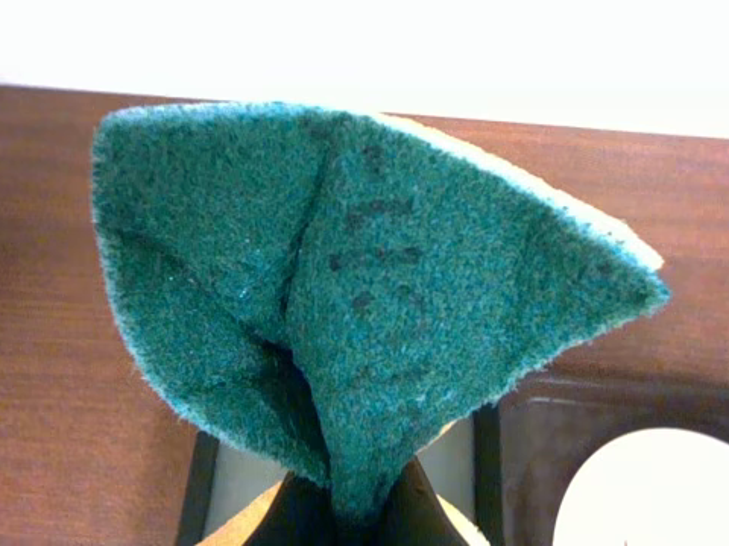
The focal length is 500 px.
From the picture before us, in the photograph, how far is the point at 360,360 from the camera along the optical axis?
73mm

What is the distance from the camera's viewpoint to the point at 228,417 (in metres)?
0.074

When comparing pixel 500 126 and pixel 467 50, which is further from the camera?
pixel 500 126

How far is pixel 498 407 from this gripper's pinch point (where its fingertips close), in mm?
267

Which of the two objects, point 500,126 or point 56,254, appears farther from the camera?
point 500,126

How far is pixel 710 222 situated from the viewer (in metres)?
0.458

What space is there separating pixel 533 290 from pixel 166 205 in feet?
0.171

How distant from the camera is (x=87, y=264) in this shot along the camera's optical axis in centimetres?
39.1

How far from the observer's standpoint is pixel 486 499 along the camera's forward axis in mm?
313

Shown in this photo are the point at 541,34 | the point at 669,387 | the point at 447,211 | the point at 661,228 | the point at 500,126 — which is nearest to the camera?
the point at 447,211

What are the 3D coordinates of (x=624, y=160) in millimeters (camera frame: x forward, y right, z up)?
(487, 258, 112)

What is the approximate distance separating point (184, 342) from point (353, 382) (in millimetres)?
25

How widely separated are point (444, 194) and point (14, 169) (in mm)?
489

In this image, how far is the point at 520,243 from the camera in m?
0.068

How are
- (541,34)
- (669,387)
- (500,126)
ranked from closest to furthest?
(669,387) → (541,34) → (500,126)

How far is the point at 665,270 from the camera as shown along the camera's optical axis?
16.87 inches

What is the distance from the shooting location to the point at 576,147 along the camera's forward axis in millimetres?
488

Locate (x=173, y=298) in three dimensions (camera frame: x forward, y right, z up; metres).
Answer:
(0.071, -0.027, -0.004)

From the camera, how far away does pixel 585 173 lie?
47.4 centimetres

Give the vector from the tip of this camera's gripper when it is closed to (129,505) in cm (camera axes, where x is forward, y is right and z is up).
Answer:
(21.7, -14.9, -11.6)

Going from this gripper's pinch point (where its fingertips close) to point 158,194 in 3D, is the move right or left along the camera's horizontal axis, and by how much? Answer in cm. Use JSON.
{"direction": "left", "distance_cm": 2.6}

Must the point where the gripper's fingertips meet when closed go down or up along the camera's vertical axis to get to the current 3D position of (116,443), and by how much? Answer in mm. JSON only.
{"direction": "down", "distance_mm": 81}

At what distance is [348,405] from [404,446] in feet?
0.035

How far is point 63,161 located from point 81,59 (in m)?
0.096

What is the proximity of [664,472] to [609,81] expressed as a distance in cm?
33.5

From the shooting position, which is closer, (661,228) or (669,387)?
(669,387)

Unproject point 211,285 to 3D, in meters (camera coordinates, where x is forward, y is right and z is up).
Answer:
(0.073, -0.023, -0.002)
